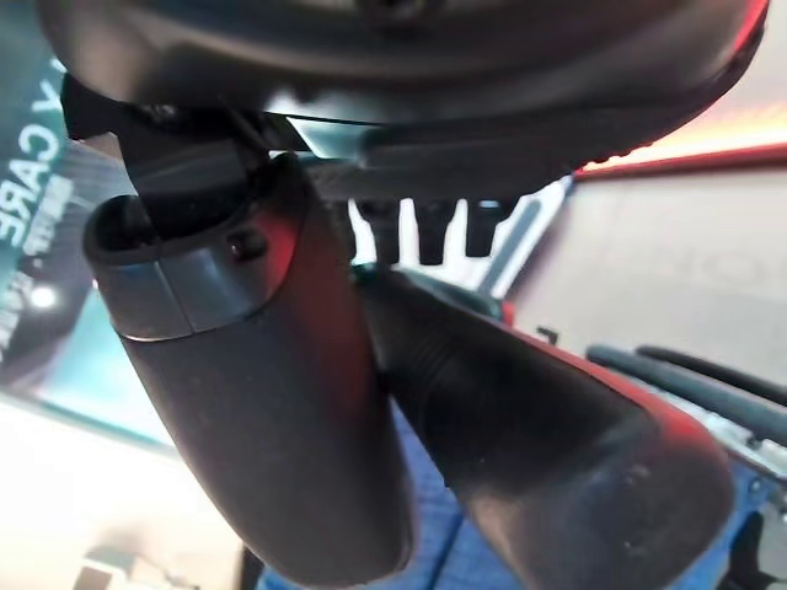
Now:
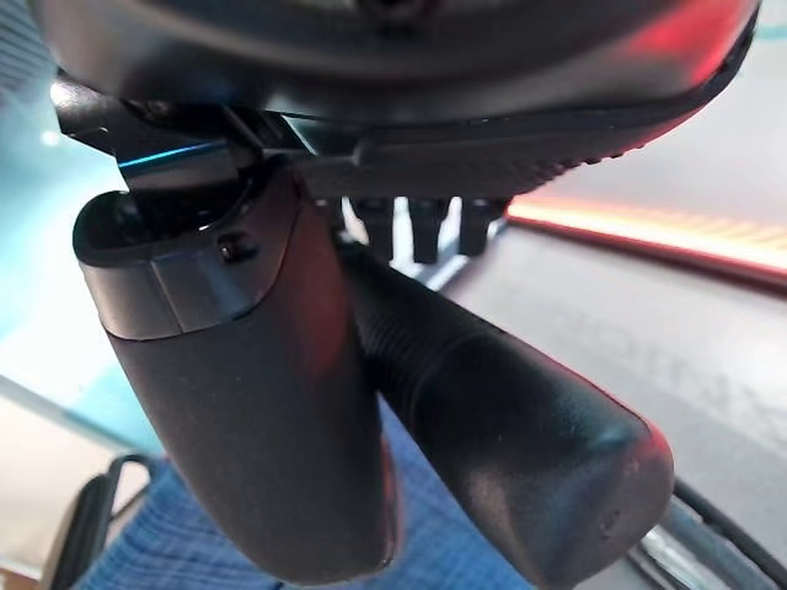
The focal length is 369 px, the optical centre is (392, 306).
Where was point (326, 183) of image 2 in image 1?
on the gripper
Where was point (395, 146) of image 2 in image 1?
on the gripper
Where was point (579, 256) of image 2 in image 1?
[669, 189]
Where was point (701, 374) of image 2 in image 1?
out of view
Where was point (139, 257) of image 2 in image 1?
on the gripper
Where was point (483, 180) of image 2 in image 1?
on the gripper
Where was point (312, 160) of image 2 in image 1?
on the gripper
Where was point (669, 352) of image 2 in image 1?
out of view
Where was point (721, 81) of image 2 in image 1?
on the gripper
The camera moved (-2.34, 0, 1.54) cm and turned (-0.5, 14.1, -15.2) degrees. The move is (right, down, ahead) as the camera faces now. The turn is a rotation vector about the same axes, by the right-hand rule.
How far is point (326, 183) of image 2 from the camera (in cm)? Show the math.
In image 1: it moves with the camera, so can't triangulate
Depth ≈ 7.8 cm
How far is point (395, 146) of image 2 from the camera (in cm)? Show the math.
In image 1: it moves with the camera, so can't triangulate
Depth ≈ 6.1 cm
